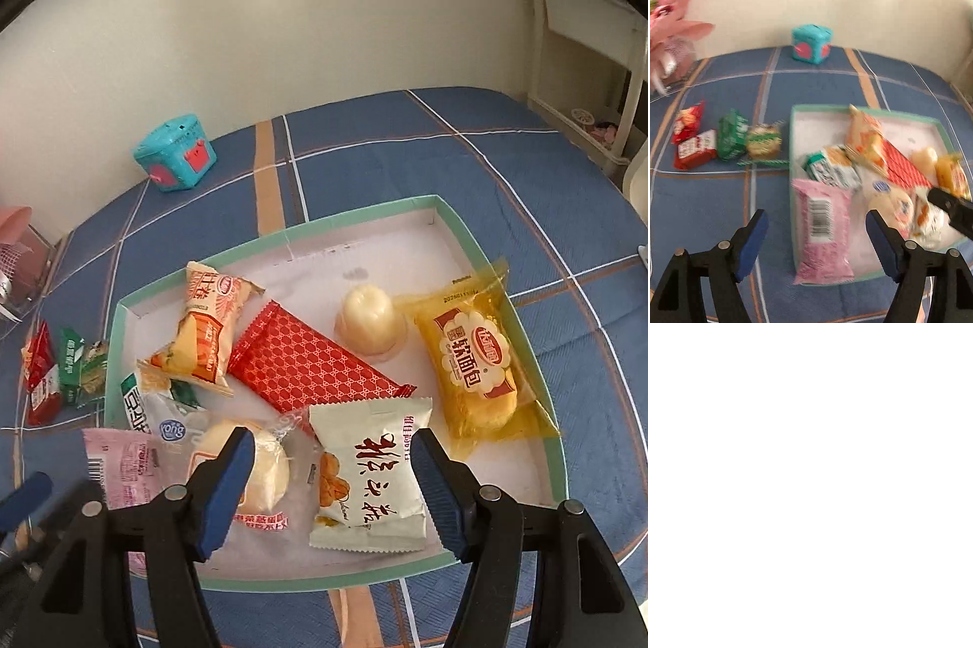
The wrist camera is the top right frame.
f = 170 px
Between the pink packet at pixel column 823, row 229 and the teal cube toy at pixel column 811, row 45, the nearer to the camera turns out to be the pink packet.
Between the surface at column 750, row 296 and the surface at column 859, row 62, the nearer to the camera turns out to be the surface at column 750, row 296.
Between the surface at column 947, row 155 and the surface at column 832, row 238, the nearer to the camera turns out to be the surface at column 832, row 238.
Between the surface at column 905, row 185 and the surface at column 899, row 200, the nearer to the camera turns out to be the surface at column 899, row 200.
